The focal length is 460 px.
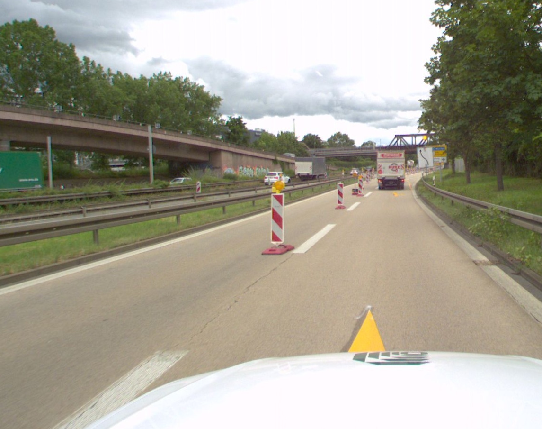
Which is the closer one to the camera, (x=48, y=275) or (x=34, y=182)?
(x=48, y=275)

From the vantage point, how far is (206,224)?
1599cm

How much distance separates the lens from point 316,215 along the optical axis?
1932cm

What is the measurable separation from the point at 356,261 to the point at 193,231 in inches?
290

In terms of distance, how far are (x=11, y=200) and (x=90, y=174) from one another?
127 feet

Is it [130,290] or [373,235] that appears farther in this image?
[373,235]

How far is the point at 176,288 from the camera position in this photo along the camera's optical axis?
23.9ft

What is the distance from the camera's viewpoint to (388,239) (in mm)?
11462

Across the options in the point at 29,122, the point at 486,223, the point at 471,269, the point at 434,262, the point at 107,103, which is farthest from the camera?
the point at 107,103

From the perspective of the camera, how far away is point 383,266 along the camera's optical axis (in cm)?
796

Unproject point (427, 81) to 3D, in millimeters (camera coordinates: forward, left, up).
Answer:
(14192, -5198, 4331)

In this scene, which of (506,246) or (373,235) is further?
(373,235)

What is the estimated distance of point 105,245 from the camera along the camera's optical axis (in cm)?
1129

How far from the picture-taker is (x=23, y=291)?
7737 mm

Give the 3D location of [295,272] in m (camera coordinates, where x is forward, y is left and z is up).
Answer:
(7.91, -0.48, -0.95)

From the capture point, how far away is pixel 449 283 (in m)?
6.37

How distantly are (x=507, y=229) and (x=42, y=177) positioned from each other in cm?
3747

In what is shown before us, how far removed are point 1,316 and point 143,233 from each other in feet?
22.7

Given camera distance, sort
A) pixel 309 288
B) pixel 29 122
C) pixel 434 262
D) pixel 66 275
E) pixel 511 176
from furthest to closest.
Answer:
1. pixel 29 122
2. pixel 511 176
3. pixel 66 275
4. pixel 434 262
5. pixel 309 288

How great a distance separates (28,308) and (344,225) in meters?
10.1

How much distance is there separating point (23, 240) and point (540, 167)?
31052mm

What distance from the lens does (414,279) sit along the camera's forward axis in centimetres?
679

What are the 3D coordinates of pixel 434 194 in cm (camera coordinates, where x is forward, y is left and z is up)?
(2567, -972, 108)
